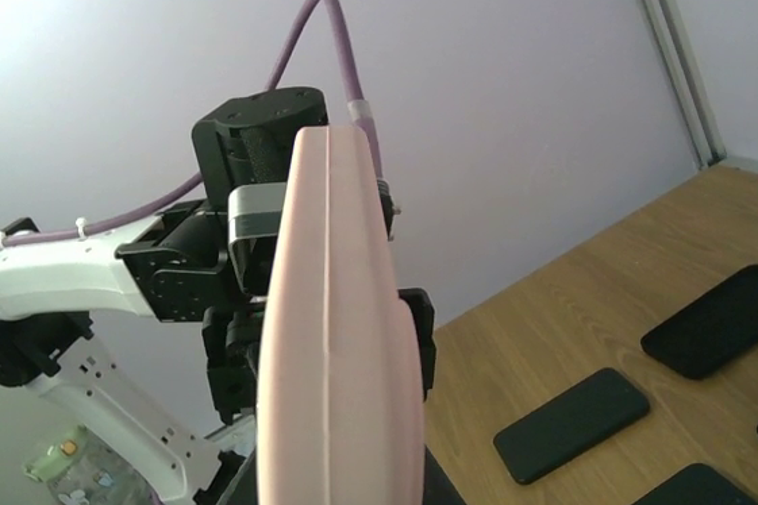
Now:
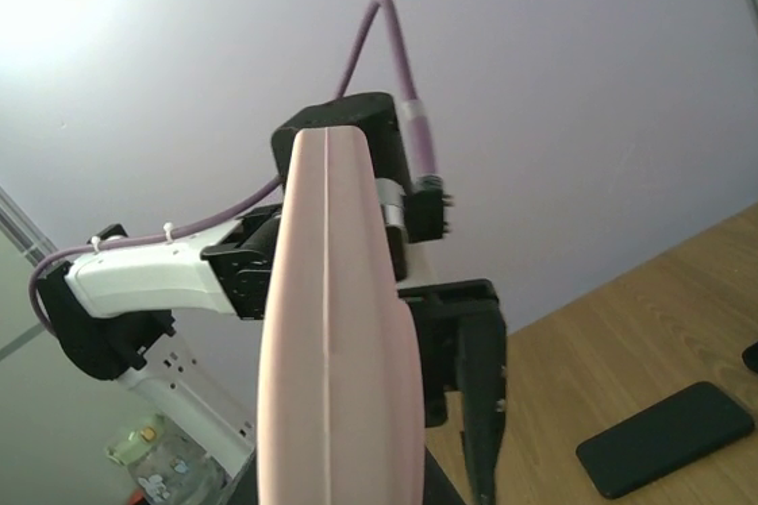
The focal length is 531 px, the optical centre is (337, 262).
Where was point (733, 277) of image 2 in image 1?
[634, 268]
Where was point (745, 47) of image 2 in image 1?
[641, 54]
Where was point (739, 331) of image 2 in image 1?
[639, 319]
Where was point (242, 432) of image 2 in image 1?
[164, 439]
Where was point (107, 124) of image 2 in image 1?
[14, 122]
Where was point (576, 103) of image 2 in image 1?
[491, 103]
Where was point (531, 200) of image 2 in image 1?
[452, 198]
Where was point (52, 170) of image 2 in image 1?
out of view
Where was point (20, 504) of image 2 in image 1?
out of view
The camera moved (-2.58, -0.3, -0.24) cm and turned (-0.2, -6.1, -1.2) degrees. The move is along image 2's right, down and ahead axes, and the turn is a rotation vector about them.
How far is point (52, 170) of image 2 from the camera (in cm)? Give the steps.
Same point in image 1: out of view, so can't triangulate
Depth by eye ≈ 77.7 cm
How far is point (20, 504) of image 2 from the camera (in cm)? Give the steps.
Same point in image 1: out of view, so can't triangulate
Depth by eye ≈ 103.4 cm
